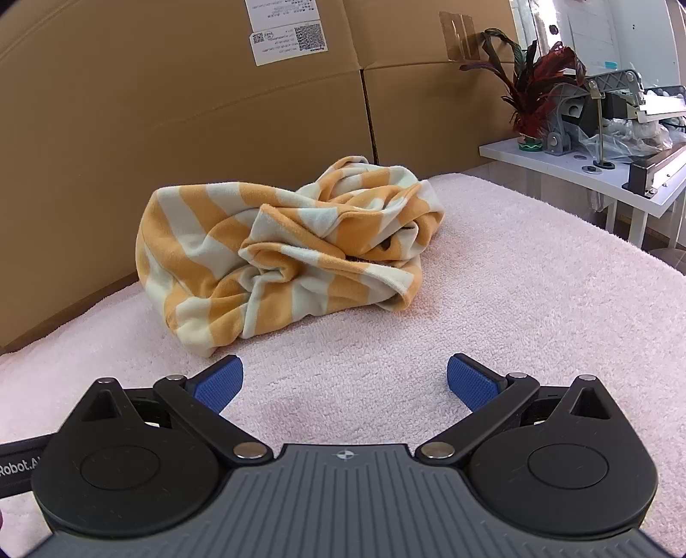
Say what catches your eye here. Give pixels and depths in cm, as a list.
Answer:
- white side table (557, 165): 32.2 cm
- red-leaved potted plant (535, 89): 30.5 cm
- cardboard wall (171, 107): 23.5 cm

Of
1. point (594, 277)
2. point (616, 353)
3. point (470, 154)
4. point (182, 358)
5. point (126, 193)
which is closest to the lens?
point (616, 353)

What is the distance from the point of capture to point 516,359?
0.471 feet

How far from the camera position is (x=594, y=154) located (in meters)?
0.300

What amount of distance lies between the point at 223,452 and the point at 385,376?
11.0cm

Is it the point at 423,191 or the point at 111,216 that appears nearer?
the point at 423,191

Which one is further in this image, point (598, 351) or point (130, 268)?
point (130, 268)

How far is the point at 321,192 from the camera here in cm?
20.9

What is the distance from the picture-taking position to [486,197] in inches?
11.81

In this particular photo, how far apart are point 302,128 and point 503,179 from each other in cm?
31.5

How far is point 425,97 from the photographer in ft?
1.105

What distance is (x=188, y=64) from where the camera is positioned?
219 mm

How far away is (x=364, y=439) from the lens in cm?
13.0

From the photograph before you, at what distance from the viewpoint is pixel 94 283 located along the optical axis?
0.282 m

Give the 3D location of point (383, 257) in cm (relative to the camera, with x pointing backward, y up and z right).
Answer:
(-19.8, 1.8, 2.0)

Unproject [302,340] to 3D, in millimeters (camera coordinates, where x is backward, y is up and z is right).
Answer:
(-190, -32, -29)

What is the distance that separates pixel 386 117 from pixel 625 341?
321 millimetres

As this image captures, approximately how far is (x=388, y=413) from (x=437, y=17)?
1.417 ft
